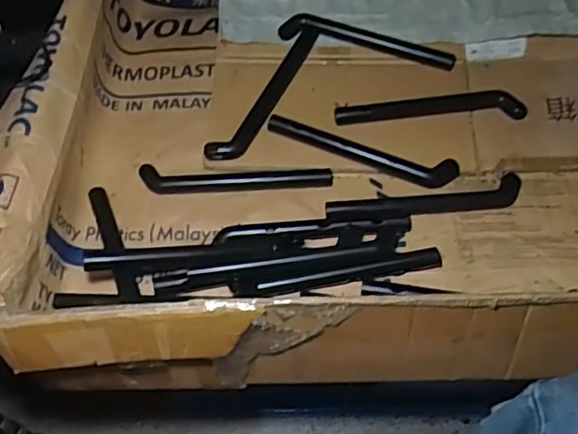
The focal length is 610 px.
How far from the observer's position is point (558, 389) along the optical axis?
0.465 meters

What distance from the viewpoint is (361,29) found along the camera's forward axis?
835mm

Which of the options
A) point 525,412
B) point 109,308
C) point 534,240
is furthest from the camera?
point 534,240

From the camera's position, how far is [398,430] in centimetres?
83.3

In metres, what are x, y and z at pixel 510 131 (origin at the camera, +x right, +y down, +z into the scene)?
(0.283, -0.110, 0.779)

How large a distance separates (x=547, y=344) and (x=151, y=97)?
0.583 meters

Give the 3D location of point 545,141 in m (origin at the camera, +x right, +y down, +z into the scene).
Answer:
(0.323, -0.095, 0.768)

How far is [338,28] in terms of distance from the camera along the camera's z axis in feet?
2.735

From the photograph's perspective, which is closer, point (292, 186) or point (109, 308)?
point (109, 308)

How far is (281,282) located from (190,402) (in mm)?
294

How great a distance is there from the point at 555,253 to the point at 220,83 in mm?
479

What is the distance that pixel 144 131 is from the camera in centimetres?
79.9

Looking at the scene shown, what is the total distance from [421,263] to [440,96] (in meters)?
0.245

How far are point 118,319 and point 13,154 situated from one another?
229mm

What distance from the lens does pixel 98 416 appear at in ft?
2.765

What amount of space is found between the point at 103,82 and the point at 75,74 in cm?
11.4

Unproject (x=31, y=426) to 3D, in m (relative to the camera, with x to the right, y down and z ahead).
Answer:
(-0.345, 0.280, 0.811)

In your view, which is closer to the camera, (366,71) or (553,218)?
(553,218)

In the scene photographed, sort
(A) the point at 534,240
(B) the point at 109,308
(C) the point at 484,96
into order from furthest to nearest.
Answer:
(C) the point at 484,96
(A) the point at 534,240
(B) the point at 109,308

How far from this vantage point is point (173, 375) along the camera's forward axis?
0.622 metres

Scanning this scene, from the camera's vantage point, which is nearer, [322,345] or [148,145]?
[322,345]

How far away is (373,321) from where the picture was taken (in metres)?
0.575

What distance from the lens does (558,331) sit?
23.20 inches
